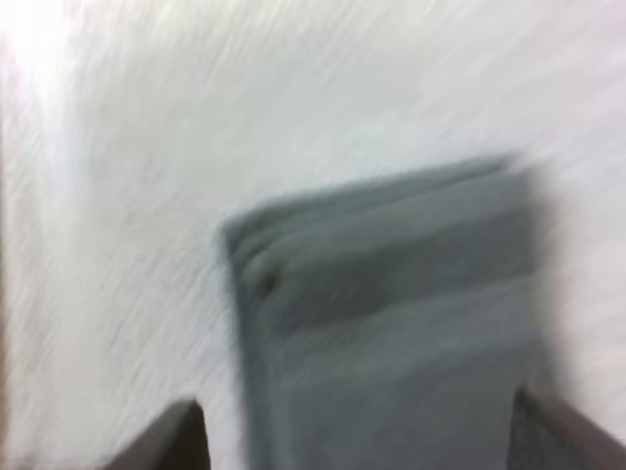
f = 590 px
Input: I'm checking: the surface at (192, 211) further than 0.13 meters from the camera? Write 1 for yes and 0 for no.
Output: 1
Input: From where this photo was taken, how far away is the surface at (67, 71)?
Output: About 0.251 meters
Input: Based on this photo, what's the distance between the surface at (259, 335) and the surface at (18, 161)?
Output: About 0.129 meters
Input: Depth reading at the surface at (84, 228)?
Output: About 0.261 meters
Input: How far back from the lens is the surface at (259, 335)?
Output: About 0.251 meters
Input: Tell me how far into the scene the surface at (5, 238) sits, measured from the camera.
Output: About 0.265 meters
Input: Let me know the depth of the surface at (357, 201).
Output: About 0.243 meters
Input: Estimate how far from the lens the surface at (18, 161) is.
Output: About 0.260 meters
